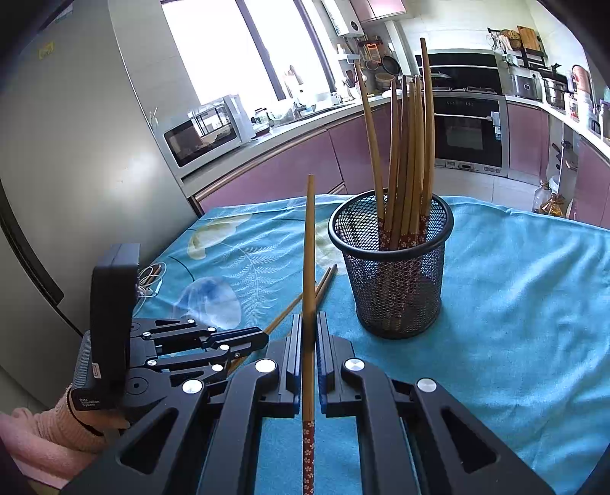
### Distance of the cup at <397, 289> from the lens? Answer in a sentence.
Measured from the camera, the cup at <397, 289> is 0.146 m away.

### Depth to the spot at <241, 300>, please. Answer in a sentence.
The spot at <241, 300> sits 0.286 m from the camera.

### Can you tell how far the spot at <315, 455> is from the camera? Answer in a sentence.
Looking through the camera, the spot at <315, 455> is about 0.128 m away.

